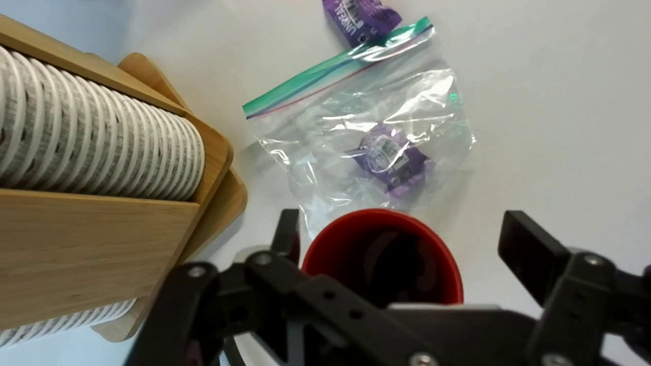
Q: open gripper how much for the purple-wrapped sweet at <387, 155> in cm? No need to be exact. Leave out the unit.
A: 4
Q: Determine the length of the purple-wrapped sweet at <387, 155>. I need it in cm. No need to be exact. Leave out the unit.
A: 6
